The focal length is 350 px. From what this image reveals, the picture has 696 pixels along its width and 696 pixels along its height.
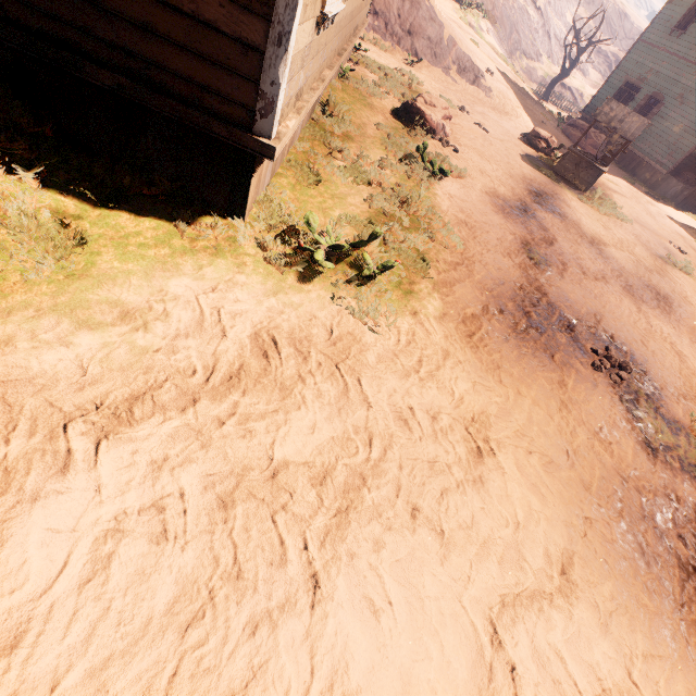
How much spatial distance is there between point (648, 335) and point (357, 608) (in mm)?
7314

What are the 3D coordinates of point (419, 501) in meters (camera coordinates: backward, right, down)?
(-2.69, 0.55, 1.19)

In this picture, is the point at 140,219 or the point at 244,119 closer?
the point at 244,119

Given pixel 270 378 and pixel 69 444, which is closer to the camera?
pixel 69 444

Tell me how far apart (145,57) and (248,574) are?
3996 mm

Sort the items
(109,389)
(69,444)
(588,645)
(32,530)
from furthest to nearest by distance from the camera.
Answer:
(588,645) > (109,389) > (69,444) > (32,530)

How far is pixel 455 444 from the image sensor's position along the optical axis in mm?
3176

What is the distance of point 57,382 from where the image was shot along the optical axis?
2275 mm

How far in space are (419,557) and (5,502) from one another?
2.49 meters

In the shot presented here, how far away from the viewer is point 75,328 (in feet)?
8.34

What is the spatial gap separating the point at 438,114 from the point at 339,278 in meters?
9.38

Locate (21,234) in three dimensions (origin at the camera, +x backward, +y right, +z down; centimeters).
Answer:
(-278, -261, -91)

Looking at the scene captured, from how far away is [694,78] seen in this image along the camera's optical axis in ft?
59.9

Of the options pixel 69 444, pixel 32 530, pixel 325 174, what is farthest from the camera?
pixel 325 174

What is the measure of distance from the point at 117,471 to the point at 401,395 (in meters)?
2.28

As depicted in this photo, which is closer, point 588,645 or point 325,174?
point 588,645

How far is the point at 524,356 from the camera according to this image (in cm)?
454

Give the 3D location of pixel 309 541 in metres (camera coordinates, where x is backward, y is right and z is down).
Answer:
(-2.24, -0.25, 1.24)

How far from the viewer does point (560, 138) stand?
1855 cm

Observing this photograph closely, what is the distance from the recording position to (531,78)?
35531mm

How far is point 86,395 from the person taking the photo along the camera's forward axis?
229cm

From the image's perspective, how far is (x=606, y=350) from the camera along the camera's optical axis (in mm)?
5430

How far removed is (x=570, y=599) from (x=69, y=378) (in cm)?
398
